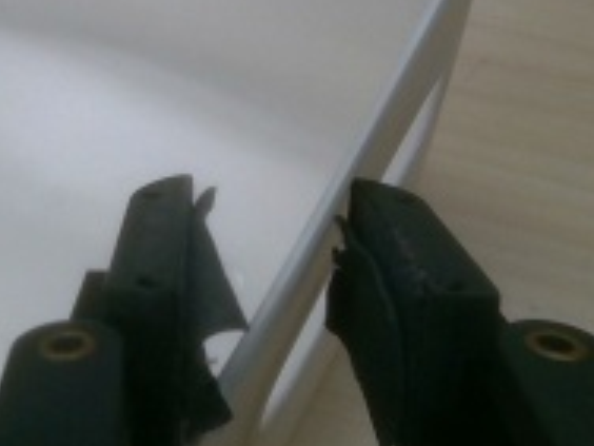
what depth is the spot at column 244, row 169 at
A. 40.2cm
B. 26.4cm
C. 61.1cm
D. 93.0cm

B

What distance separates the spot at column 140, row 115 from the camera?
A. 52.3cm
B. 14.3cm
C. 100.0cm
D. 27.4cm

D

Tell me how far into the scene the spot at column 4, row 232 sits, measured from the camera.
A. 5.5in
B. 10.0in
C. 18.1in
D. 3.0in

B

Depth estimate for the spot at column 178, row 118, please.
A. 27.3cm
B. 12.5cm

A

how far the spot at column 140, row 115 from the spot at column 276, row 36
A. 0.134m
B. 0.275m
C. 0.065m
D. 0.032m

C

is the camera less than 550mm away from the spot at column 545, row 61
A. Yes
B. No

A

